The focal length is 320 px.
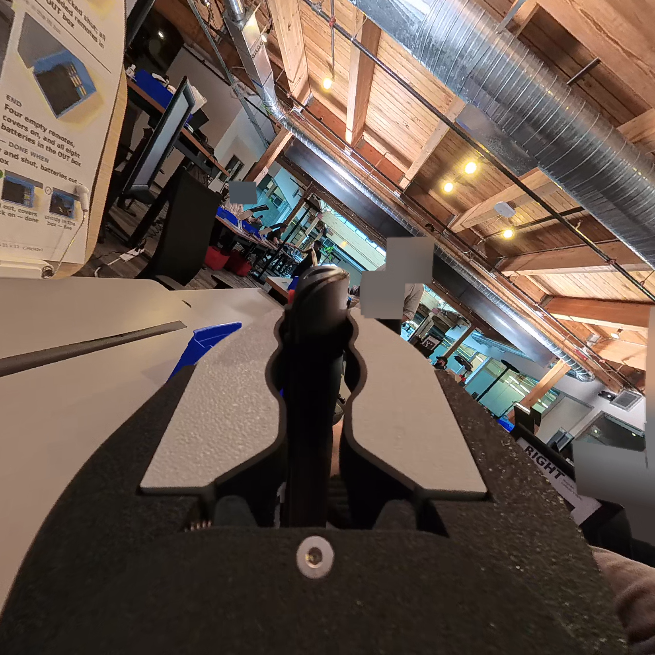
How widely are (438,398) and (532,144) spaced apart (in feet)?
9.497

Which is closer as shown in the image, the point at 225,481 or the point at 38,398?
the point at 225,481

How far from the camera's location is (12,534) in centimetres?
22.9

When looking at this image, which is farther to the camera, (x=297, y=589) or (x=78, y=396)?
(x=78, y=396)

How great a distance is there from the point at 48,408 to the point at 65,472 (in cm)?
8.3

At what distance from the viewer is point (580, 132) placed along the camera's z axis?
2.106 metres

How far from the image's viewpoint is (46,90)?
251 mm

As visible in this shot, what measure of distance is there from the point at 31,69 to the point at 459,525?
1.242 ft

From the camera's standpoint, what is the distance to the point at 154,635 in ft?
0.131

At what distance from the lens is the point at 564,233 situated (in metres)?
4.499

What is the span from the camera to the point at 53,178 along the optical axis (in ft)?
0.915

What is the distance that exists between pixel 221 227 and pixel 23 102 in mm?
4658

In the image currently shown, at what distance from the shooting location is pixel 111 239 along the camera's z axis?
2.936 meters

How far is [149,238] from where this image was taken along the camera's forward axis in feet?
12.079

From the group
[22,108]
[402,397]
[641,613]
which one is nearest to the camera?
[402,397]

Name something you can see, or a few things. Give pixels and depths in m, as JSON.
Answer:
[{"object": "black strip", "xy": [60, 351], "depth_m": 0.410}, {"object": "black remote", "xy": [320, 293], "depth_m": 0.108}, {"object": "sleeve", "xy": [639, 612], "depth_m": 0.325}, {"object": "instruction board", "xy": [19, 95], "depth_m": 0.234}]

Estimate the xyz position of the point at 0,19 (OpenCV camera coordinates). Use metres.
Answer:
(-0.217, -0.204, 0.210)

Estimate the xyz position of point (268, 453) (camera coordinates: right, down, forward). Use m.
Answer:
(-0.013, 0.028, 0.069)
